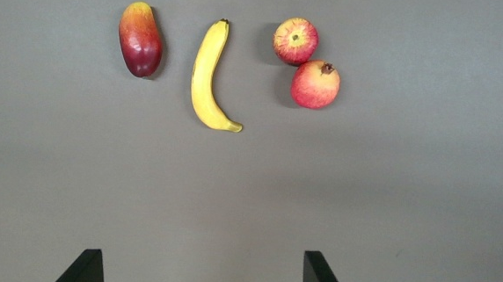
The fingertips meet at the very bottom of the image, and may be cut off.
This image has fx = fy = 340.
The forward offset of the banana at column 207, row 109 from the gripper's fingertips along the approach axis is 426 millimetres.
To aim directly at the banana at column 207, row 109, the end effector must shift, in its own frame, up.
